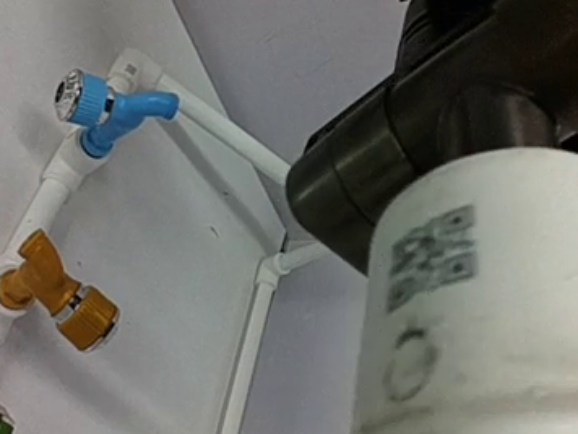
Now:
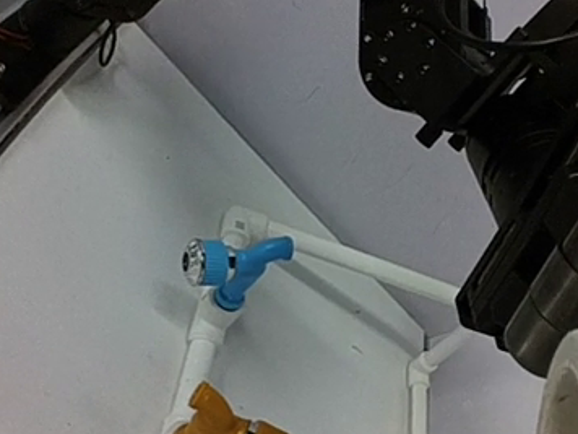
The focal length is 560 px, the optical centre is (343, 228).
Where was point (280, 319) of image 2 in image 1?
[144, 180]
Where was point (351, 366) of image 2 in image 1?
[204, 249]
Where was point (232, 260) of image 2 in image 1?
[110, 104]
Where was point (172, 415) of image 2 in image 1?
[4, 256]
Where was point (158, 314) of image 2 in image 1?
[18, 142]
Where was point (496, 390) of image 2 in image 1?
[341, 314]
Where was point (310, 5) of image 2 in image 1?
out of view
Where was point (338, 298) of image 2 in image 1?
[210, 175]
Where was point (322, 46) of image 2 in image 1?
out of view
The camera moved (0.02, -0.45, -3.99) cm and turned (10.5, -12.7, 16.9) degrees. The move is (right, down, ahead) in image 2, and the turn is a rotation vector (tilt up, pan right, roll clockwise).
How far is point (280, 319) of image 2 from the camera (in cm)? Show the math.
Match in image 1: (144, 180)
Lens distortion: too large to triangulate
Depth by eye ≈ 66.0 cm
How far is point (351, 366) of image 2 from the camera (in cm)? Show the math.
Match in image 1: (204, 249)
Lens distortion: small
Without the rotation = (204, 249) rotated by (-10.5, 12.7, -16.9) degrees = (355, 372)
Disparity in y = 372 - 366 = 6 px, too small to triangulate
Depth by eye ≈ 74.8 cm
